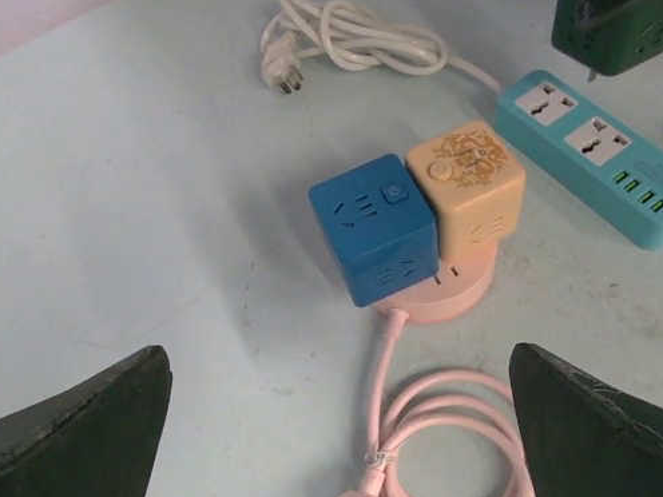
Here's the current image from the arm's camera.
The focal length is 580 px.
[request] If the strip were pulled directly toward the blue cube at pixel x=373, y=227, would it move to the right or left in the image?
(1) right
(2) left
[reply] (2) left
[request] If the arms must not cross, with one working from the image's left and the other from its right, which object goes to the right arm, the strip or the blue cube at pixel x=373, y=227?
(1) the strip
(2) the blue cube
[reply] (1) the strip
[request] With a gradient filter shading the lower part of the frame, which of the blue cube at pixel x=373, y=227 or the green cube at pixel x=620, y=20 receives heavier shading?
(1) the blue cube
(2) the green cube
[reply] (1) the blue cube
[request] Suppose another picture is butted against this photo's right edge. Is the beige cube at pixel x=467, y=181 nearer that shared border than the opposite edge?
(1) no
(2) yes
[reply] (2) yes
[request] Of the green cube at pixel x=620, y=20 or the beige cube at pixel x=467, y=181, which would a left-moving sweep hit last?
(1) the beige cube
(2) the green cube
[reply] (1) the beige cube
